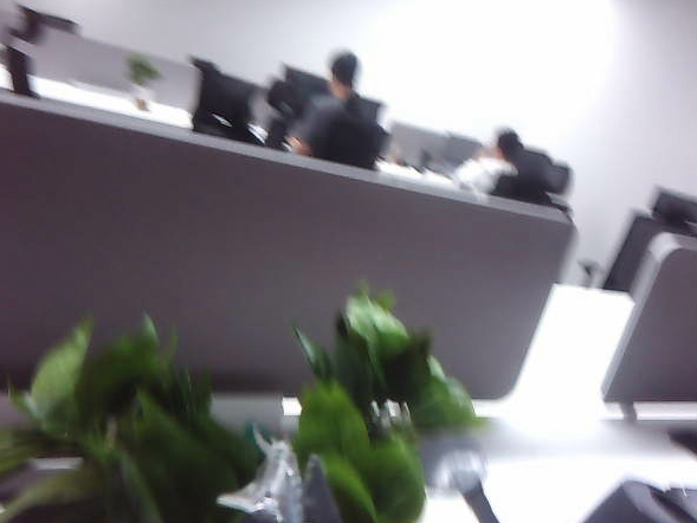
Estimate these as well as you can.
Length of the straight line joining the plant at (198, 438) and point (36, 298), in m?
0.36 metres

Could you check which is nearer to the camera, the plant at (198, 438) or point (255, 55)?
the plant at (198, 438)

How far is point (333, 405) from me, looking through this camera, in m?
0.33 metres

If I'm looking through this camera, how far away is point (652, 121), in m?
4.15 metres

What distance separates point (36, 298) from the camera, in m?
0.57 metres

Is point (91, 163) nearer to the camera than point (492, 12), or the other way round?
point (91, 163)

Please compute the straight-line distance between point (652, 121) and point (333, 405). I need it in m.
4.64 metres

